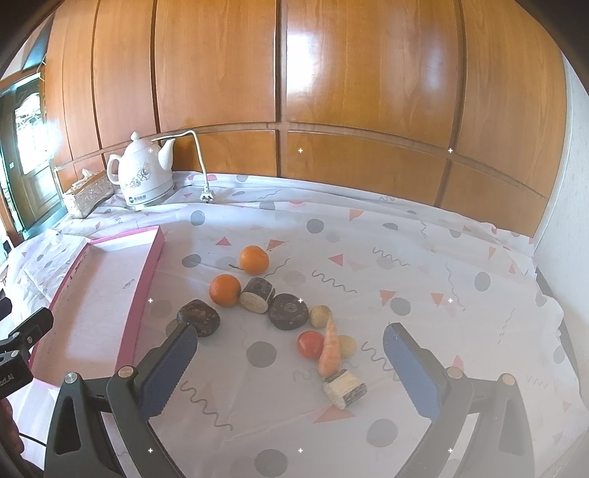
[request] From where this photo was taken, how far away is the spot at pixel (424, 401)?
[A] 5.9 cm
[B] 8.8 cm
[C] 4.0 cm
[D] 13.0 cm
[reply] A
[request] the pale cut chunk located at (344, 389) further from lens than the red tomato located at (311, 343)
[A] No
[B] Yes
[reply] A
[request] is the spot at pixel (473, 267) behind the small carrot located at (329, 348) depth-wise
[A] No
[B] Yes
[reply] B
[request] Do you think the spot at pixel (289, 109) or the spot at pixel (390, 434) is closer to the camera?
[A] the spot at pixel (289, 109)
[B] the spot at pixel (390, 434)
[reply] B
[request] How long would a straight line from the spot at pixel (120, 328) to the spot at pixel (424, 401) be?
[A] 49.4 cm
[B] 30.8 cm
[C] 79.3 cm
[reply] B
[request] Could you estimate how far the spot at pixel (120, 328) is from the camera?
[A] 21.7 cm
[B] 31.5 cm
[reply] A
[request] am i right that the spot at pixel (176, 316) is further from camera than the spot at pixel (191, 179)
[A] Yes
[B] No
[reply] B
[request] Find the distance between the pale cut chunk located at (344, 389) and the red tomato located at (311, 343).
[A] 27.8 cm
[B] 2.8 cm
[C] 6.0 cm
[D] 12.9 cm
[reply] C
